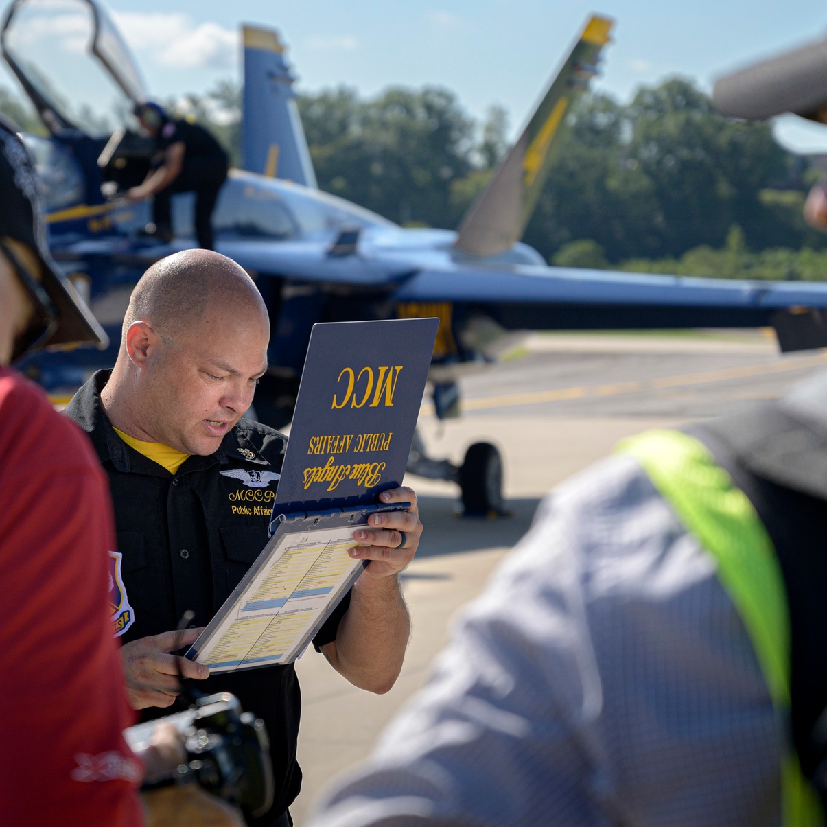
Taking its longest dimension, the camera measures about 13 centimetres.
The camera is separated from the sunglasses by 167 centimetres.
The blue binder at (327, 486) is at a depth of 211 centimetres.
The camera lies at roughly 157 centimetres from the camera.
